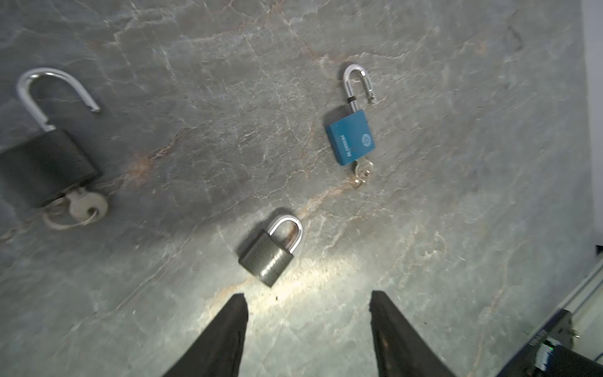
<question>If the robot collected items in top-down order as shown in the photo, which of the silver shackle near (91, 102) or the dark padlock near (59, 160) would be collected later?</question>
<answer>The dark padlock</answer>
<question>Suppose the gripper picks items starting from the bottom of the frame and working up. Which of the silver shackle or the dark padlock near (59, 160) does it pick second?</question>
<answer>The silver shackle</answer>
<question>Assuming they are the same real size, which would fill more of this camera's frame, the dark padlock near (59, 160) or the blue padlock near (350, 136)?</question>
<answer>The dark padlock</answer>
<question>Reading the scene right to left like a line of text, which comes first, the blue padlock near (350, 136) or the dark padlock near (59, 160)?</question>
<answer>The blue padlock</answer>
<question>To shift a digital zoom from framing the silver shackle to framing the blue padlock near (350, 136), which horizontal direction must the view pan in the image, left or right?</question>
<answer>Right</answer>
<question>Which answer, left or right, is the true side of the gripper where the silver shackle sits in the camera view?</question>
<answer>Left</answer>
